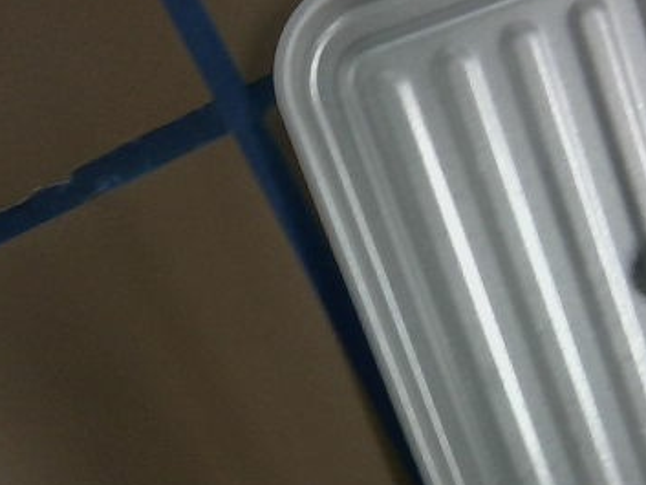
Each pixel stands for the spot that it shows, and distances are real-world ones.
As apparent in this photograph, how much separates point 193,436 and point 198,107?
9.8 centimetres

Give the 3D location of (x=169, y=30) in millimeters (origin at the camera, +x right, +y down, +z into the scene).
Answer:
(-43, -59, 246)

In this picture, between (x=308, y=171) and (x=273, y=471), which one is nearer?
(x=308, y=171)

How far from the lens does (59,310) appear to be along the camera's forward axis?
0.837 feet

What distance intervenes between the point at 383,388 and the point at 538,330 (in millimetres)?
50

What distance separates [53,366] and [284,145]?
0.313 feet

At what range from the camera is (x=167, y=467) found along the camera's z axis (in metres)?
0.259

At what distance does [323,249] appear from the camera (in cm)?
25.1

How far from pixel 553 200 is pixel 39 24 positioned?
6.05 inches

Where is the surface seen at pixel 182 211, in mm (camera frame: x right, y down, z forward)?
(-41, -9, 251)

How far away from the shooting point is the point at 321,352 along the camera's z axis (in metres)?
0.254

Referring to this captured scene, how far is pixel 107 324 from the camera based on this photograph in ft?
0.837

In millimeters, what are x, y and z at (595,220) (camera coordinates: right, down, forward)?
(79, -6, 246)

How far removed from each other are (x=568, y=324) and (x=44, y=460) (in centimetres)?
16.4

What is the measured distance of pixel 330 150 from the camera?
24.5cm

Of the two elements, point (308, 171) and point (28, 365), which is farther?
point (28, 365)

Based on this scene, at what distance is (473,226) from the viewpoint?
24.7cm

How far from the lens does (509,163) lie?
245mm

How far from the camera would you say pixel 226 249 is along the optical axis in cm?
25.2

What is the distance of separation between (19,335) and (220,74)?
0.320ft
